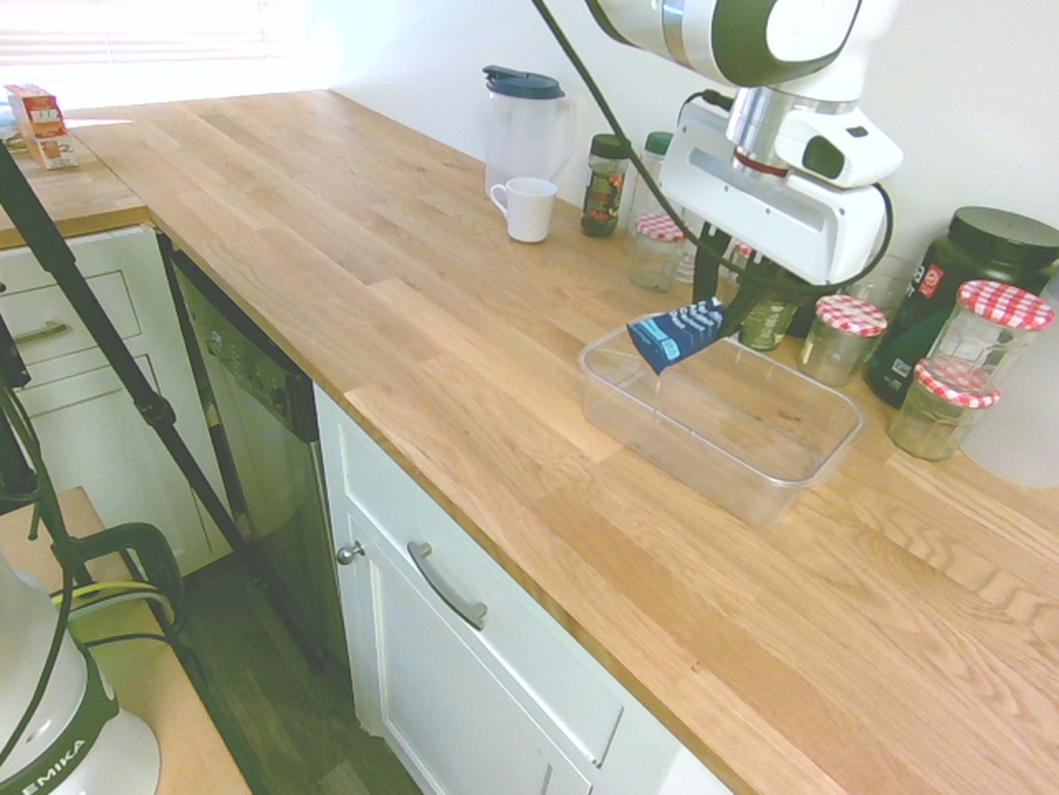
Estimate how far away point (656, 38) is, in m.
0.431
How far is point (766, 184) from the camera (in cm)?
51.1
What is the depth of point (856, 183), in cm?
44.5
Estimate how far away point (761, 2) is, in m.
0.363
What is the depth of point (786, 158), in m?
0.469
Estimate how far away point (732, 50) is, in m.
0.383
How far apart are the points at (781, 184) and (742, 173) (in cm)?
3.9
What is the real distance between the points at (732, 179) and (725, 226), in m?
0.038
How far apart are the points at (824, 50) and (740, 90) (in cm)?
8.9
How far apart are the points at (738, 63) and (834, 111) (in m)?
0.110
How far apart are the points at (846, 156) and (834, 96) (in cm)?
5.1
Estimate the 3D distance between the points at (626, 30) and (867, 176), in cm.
19.7
